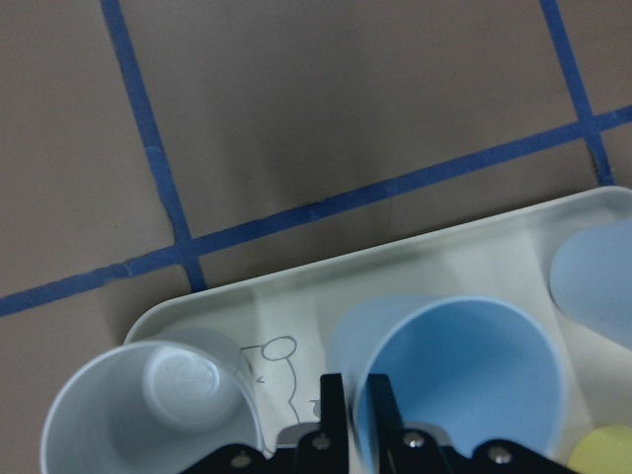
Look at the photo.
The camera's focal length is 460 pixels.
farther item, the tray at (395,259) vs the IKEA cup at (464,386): tray
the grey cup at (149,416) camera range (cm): 22
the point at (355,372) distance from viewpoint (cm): 16
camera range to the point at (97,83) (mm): 230
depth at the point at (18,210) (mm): 226
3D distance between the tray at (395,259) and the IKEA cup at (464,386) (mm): 72
